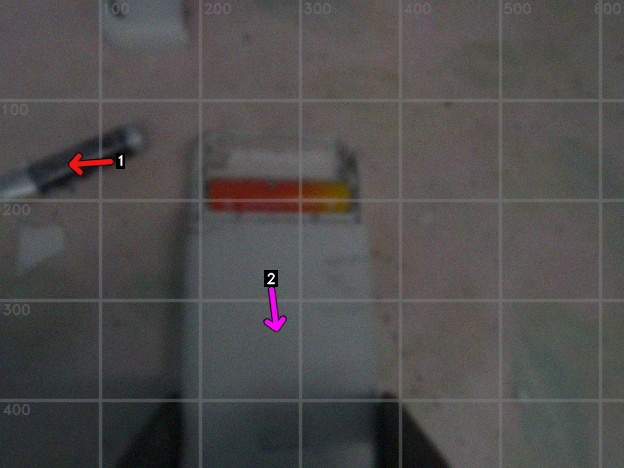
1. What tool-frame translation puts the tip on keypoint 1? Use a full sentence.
The end effector reaches keypoint 1 with its fingertips after moving 63 mm left, 55 mm up and 39 mm forward.
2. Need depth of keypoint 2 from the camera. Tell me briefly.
Keypoint 2 sits 88 mm from the camera.
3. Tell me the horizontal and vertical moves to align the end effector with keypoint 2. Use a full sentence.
The in-plane displacement between the gripper axis and keypoint 2 amounts to 0 mm right and 24 mm up.
